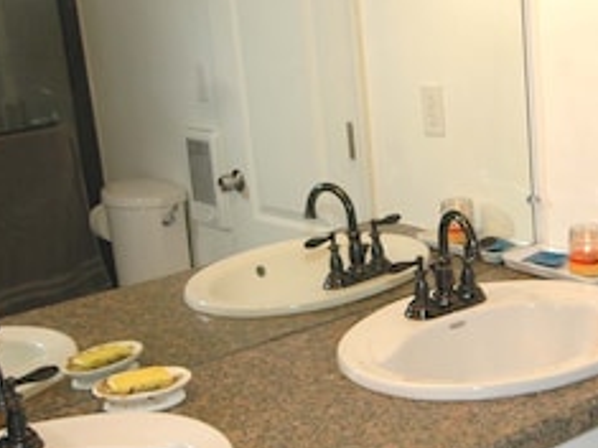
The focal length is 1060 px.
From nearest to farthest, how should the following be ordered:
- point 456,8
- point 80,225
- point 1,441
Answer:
point 1,441 < point 80,225 < point 456,8

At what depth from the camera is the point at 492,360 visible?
6.31 feet

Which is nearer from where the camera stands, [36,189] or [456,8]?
[36,189]

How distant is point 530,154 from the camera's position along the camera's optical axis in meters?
2.19

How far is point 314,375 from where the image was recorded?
1.74 m

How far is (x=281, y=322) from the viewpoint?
1952mm

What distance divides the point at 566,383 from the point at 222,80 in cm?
80

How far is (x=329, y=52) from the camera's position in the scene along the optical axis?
2.04 metres

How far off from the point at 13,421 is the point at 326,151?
835mm

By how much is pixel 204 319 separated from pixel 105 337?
0.61 ft

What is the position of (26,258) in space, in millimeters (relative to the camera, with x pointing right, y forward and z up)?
(-423, 1725, -53)

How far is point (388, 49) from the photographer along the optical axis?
2.12m

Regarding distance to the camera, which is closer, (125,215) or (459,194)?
(125,215)

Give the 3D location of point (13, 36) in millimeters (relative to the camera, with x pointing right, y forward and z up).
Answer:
(-423, 1645, 281)

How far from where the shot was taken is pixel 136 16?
5.81ft

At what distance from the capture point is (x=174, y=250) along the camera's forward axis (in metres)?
1.88

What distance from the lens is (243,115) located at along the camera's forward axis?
6.32ft

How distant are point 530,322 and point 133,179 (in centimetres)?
76

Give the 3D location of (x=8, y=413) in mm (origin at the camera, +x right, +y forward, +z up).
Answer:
(-385, 1479, -254)

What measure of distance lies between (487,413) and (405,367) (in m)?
0.28

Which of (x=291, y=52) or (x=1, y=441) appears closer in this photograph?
(x=1, y=441)

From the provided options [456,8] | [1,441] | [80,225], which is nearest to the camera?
[1,441]

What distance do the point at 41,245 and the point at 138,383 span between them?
274 millimetres
